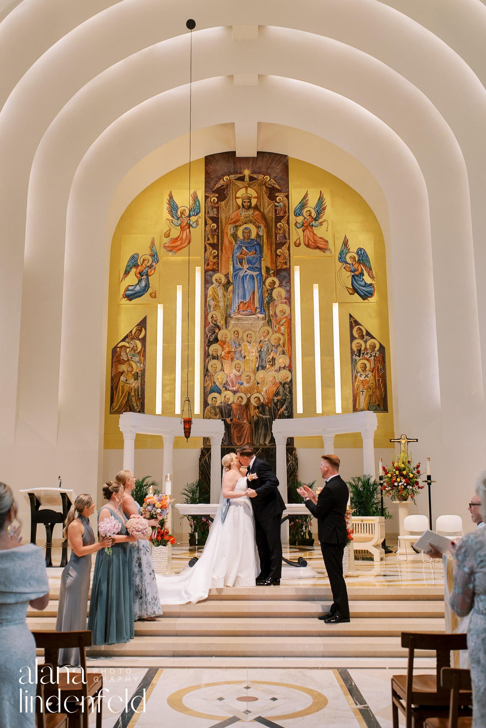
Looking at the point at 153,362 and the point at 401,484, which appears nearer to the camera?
the point at 401,484

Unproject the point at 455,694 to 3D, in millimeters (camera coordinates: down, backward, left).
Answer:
(1615, -2922, -1040)

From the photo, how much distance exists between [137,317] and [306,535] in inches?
295

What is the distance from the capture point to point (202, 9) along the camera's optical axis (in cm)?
1166

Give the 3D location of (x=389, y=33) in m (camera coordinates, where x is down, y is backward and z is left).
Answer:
(-6.35, -11.51, -2.81)

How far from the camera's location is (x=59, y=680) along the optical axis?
152 inches

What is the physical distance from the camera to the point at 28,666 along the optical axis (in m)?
2.73

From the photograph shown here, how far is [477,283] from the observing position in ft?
35.4

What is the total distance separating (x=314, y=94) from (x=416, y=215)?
390cm

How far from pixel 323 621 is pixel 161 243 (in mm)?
12906

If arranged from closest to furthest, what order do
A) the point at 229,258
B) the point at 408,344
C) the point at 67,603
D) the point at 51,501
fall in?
the point at 67,603 → the point at 51,501 → the point at 408,344 → the point at 229,258

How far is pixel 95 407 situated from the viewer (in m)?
14.1

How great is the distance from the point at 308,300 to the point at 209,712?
13511 millimetres

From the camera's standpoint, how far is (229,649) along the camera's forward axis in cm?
602

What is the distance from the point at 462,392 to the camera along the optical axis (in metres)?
12.1

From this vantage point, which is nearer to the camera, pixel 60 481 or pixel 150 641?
pixel 150 641

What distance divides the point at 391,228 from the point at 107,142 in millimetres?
7363

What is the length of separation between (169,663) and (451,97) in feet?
35.6

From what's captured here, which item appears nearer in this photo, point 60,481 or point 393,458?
point 60,481

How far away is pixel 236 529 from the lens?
7.79 metres

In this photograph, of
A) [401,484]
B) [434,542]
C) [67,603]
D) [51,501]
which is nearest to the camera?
[434,542]

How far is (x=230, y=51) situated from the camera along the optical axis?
13.0 m

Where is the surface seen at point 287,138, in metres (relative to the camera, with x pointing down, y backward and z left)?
(-6.41, -17.00, -1.25)
